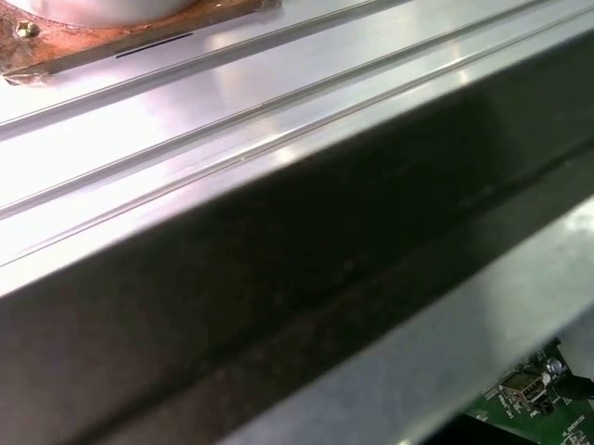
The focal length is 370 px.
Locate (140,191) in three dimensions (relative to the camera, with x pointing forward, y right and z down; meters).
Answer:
(0.183, -0.077, -0.017)

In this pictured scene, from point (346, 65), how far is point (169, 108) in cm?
10.9

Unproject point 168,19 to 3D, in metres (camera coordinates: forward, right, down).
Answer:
(0.200, -0.069, -0.113)

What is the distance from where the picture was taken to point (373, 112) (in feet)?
0.710

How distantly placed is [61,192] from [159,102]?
2.65 inches

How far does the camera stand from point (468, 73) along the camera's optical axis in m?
0.237

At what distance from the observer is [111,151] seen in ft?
0.611

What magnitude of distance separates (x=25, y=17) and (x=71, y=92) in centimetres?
4.0

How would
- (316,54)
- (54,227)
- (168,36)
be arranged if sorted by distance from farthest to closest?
(316,54), (168,36), (54,227)

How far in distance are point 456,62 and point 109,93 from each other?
21.3 cm

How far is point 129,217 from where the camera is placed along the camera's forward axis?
0.584 feet

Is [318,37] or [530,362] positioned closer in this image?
[530,362]

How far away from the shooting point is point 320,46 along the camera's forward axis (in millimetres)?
225

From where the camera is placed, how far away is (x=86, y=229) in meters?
0.174

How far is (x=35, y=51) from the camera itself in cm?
18.0

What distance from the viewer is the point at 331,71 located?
22.3 cm

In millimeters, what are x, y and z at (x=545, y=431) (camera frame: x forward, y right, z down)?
(186, 128, 105)

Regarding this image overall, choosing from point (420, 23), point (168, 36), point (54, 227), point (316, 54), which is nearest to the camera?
point (54, 227)

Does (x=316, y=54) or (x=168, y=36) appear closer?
(x=168, y=36)

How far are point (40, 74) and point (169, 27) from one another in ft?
0.229

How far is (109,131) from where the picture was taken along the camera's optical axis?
0.617 ft

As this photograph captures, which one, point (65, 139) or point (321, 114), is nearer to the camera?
point (65, 139)
